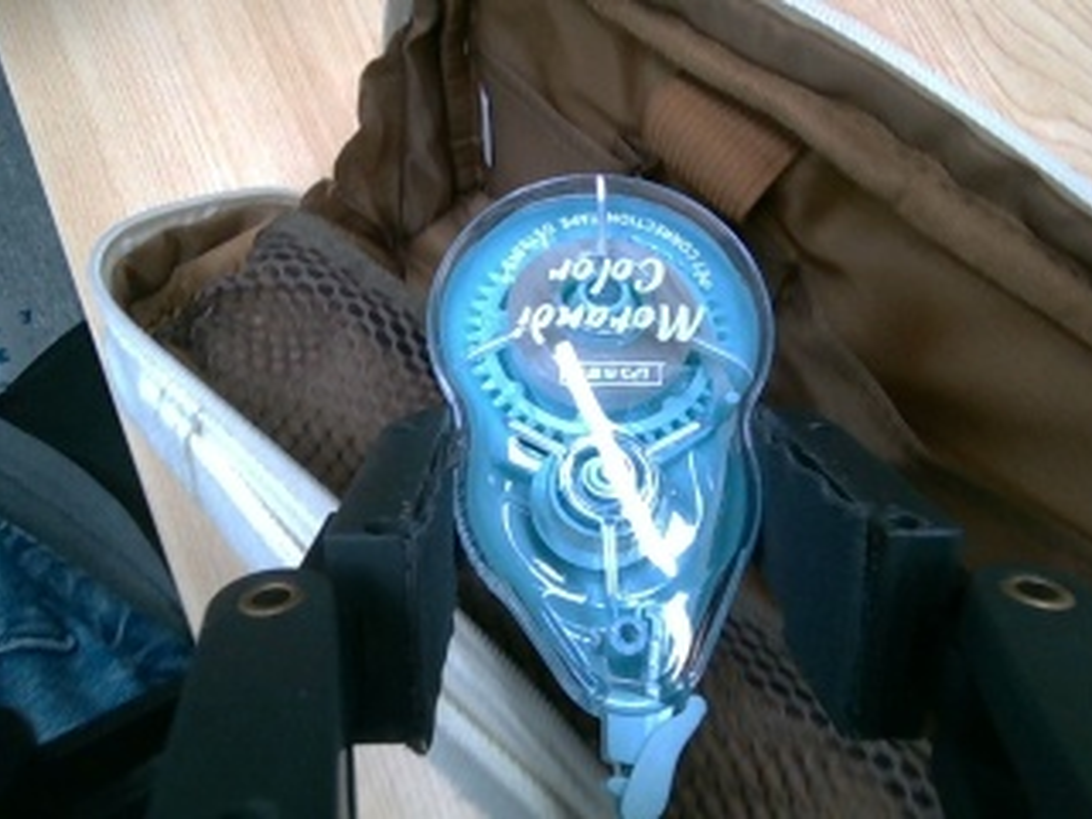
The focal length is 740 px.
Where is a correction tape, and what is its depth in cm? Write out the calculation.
Location: (598, 329)
Edges: (600, 179), (600, 714)
Span in pixels = 714 - 179 = 535 px
True span ≈ 6.4 cm
Depth = focal length · true span / span in pixels = 740 · 6.4 / 535 = 8.9 cm
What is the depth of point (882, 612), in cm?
7.0
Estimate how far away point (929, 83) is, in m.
0.10
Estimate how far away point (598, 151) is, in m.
0.15
